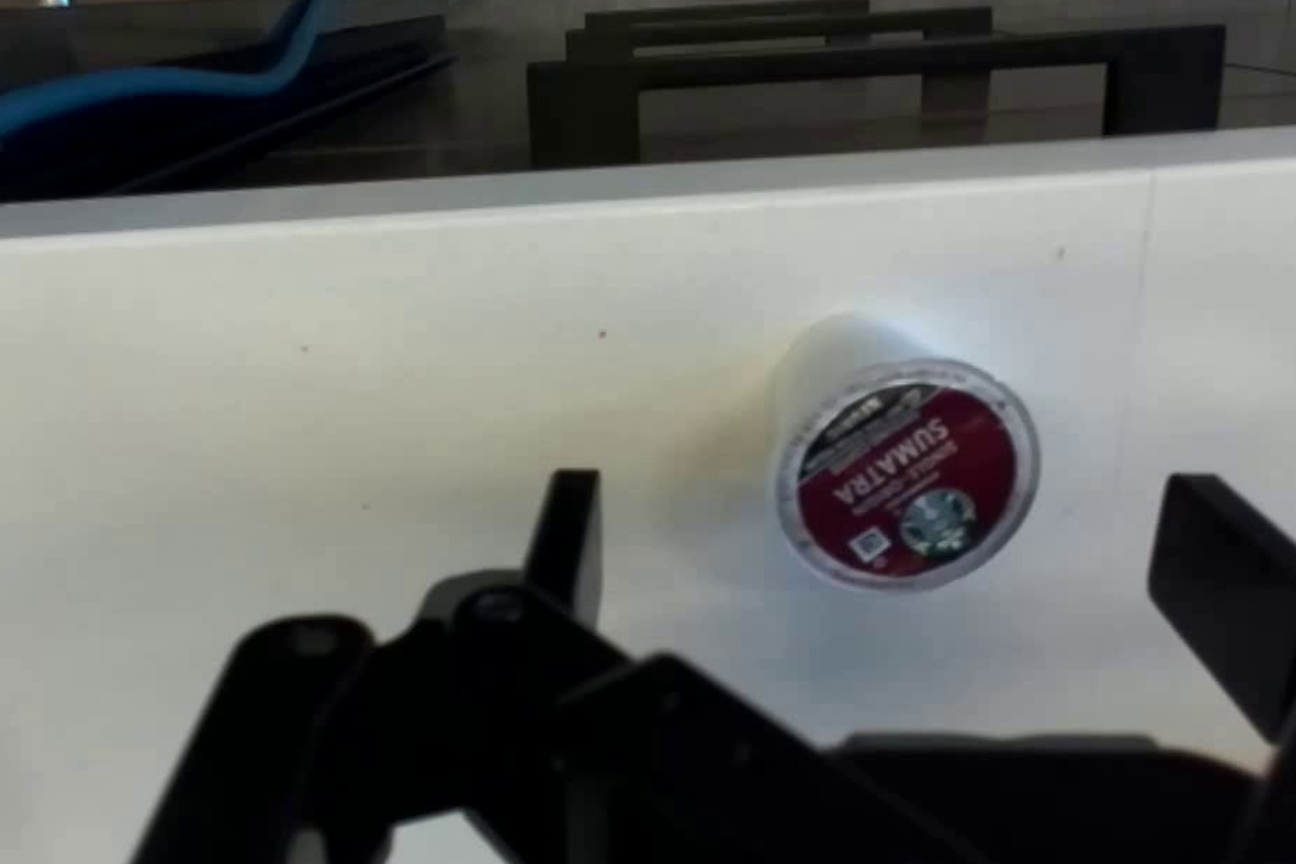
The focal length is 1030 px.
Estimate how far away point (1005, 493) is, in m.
0.192
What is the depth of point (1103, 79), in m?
0.327
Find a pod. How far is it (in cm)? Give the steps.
Location: (909, 472)
Endpoints: (776, 450), (1039, 455)
Size in the image = √((1039 - 776)² + (455 - 450)²) = 263 px
Real size ≈ 4.8 cm
Depth = focal length · real size / size in the image = 1030 · 4.8 / 263 = 18.8 cm
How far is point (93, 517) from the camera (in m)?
0.234
